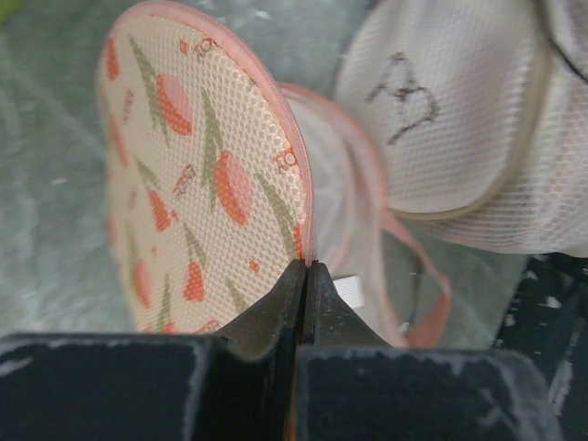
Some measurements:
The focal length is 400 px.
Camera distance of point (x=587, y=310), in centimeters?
Approximately 31.2 cm

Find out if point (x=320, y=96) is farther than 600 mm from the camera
No

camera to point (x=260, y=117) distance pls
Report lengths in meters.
Approximately 0.143 m

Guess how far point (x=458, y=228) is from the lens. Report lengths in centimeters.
Approximately 23.6 cm

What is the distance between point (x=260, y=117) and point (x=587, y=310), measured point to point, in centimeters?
Approximately 32.9 cm

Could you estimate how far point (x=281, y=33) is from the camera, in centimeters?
Approximately 30.1 cm

